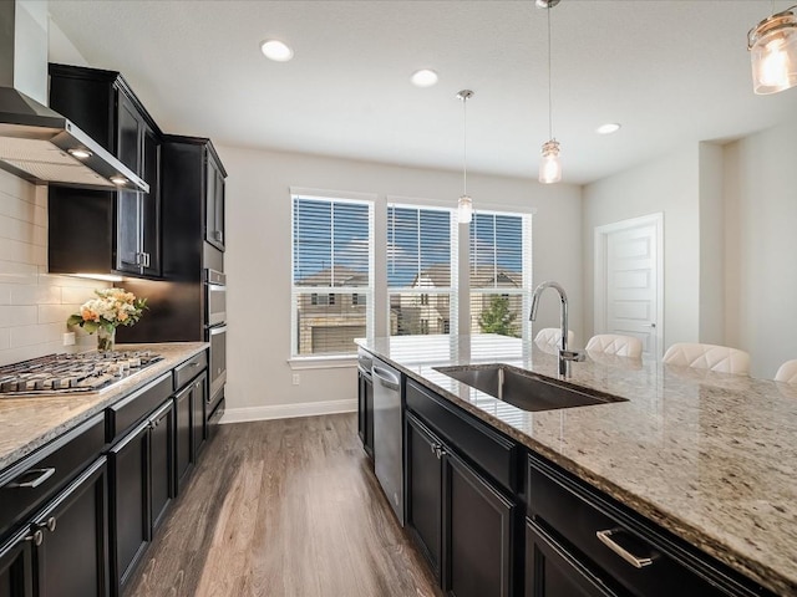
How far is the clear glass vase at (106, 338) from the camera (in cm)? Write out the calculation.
Edge pixels: (104, 327), (104, 351)
True span ≈ 15.2 cm
Apparent span = 351 - 327 = 24 px
Focal length ≈ 380 px
Distance = focal length · true span / apparent span = 380 · 15.2 / 24 = 240.7 cm
